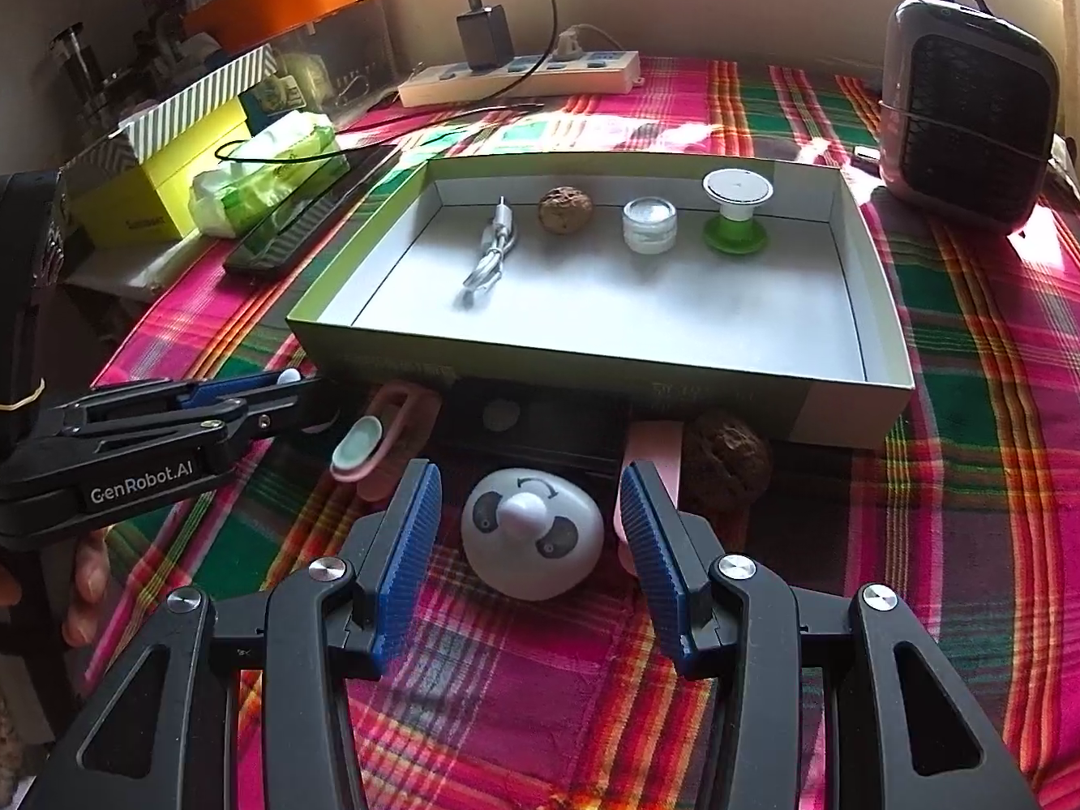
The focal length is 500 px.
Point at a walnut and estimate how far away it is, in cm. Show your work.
Pixel: (567, 207)
Edge pixels: (538, 211), (592, 211)
Size in pixels = 592 - 538 = 54 px
Real size: about 2.7 cm
Distance from the camera = focal length * real size / size in pixels = 500 * 2.7 / 54 = 25.0 cm
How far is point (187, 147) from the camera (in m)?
0.378
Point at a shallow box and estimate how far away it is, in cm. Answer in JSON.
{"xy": [610, 387], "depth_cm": 15.9}
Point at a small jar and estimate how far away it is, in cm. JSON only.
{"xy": [649, 225], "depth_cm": 22.6}
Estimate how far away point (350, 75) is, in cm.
54.9
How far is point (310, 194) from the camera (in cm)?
35.6
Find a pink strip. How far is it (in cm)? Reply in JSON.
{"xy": [652, 443], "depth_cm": 14.6}
